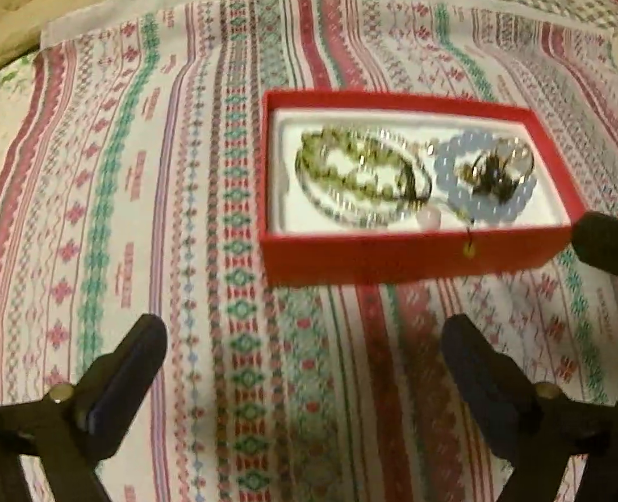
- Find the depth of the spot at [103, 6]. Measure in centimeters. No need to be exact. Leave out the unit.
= 25
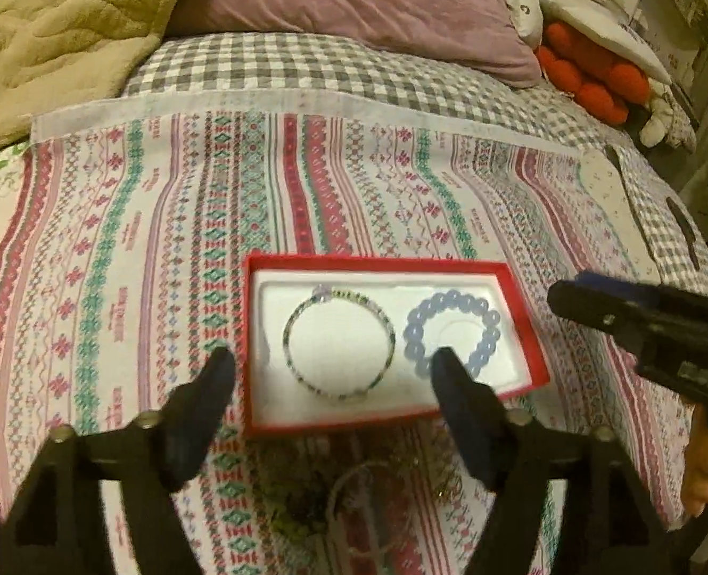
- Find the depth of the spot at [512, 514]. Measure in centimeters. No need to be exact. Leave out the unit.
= 5
